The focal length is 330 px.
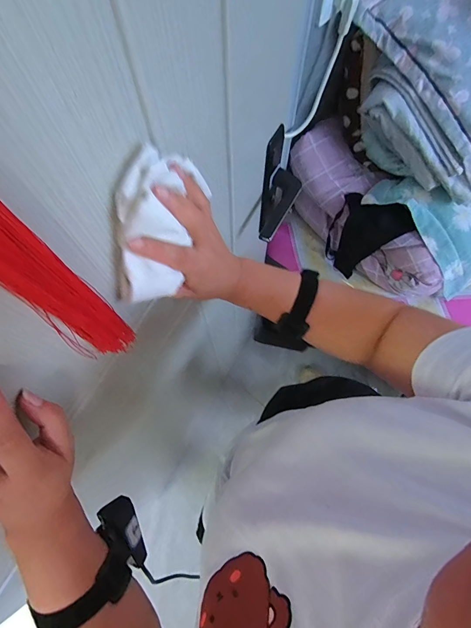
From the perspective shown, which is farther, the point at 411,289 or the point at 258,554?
the point at 411,289

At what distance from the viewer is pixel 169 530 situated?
1244 millimetres

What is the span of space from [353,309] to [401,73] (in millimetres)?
492

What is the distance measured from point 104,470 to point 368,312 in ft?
4.00

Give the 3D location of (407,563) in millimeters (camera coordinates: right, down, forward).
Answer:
(89, 129, 172)

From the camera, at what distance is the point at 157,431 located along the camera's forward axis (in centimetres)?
136.5

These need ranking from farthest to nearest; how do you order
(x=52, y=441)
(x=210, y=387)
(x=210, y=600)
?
(x=210, y=387) → (x=52, y=441) → (x=210, y=600)

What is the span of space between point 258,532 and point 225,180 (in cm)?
66.0

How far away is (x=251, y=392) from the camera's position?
4.474 feet

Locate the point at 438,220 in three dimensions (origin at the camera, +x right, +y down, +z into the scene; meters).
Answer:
(0.414, -0.190, 0.678)

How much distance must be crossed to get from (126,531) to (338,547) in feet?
0.81

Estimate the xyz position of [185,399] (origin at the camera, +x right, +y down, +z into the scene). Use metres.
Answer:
(-0.209, 0.353, 1.380)

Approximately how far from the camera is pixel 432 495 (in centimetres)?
19.4

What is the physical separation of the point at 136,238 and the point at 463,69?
63.9cm

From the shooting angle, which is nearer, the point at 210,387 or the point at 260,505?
the point at 260,505

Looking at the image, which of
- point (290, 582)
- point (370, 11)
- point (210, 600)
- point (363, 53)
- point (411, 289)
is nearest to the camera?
point (290, 582)

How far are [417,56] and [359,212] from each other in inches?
10.77

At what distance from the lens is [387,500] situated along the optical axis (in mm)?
207

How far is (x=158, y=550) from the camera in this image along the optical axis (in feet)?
3.92

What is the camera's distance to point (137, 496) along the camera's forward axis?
4.118 feet

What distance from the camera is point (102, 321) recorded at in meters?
0.27

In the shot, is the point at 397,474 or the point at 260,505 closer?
the point at 397,474

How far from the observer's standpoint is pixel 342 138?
0.78 meters
